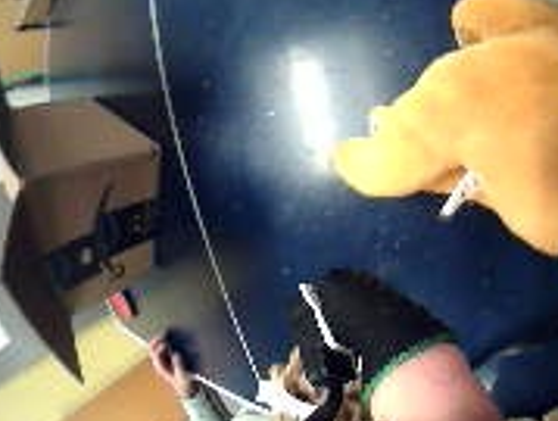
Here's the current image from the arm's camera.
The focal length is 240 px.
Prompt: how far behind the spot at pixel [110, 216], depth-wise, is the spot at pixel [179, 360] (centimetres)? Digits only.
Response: 16.6

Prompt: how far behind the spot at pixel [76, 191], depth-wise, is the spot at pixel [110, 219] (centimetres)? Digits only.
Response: 5.7

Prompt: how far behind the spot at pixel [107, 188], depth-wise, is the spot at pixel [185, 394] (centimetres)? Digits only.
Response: 19.7

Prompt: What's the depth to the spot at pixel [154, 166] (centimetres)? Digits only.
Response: 28.5

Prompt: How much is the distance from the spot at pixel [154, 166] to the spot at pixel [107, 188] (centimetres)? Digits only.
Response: 6.5

